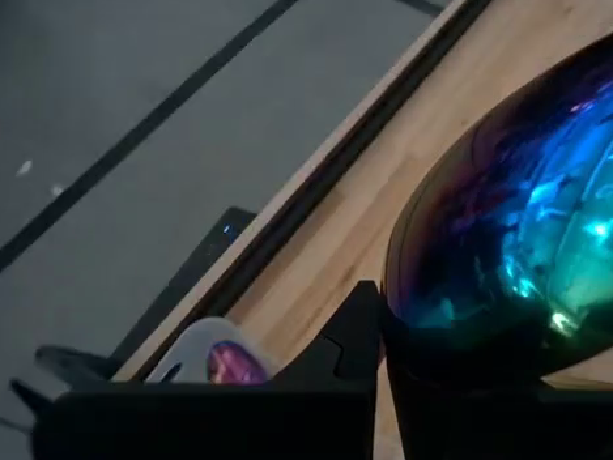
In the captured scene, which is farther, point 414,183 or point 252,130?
point 252,130

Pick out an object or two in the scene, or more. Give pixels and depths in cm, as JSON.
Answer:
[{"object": "iridescent purple-blue spoon", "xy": [582, 217], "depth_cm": 5.6}]

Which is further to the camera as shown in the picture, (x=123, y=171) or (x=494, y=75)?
(x=123, y=171)

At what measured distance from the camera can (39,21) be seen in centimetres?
191.4

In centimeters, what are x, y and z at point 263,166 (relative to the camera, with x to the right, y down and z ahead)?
(-14.4, -21.8, 148.0)

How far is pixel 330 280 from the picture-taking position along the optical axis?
0.378m

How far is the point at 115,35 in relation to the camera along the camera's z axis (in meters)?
1.831

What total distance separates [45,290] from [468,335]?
1.559 meters

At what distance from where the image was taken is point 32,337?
1318 millimetres

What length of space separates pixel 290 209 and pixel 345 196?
0.186 ft

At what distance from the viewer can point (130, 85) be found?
1704mm

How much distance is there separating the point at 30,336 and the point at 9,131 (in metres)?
0.806

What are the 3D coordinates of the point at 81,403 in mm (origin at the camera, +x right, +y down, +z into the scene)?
(-18, 14, 36)

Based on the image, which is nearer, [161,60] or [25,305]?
[25,305]

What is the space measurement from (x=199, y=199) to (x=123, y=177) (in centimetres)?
29.3

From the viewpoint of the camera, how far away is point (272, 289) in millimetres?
381

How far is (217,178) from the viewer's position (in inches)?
58.31

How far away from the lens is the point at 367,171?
419mm
